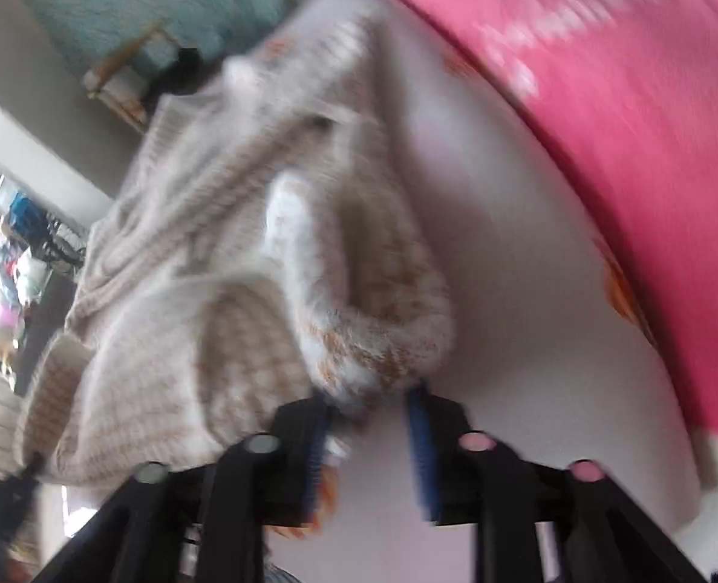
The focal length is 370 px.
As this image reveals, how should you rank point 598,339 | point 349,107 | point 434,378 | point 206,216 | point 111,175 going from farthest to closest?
point 111,175 > point 206,216 > point 349,107 > point 434,378 > point 598,339

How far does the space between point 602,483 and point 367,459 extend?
0.363 feet

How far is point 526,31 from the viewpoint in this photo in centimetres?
18.4

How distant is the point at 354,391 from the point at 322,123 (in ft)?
0.692

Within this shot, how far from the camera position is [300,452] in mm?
81

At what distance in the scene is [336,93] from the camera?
0.233 m

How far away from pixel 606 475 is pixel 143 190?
1.601ft

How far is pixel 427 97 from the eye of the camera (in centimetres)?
21.5

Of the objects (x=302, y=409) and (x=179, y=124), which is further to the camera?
(x=179, y=124)

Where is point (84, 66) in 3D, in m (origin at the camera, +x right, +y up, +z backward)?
(-1.492, 1.200, -1.319)

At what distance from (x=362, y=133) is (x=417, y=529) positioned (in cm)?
20.8

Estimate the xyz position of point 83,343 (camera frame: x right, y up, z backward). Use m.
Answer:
(-0.313, -0.060, -0.336)

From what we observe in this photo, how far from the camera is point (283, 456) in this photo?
0.256 feet

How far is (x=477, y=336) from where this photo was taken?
146 mm

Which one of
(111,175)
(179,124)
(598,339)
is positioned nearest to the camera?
(598,339)

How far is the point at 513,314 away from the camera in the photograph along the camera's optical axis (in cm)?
14.2

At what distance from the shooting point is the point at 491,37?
0.709 feet

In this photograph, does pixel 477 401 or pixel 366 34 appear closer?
pixel 477 401

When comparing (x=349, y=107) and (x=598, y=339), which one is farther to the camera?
(x=349, y=107)

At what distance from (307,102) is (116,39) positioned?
198.1 cm

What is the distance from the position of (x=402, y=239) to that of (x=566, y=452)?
0.107 metres

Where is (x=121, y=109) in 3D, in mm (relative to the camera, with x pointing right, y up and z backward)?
(-978, 738, -1166)

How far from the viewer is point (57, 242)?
5.332 feet
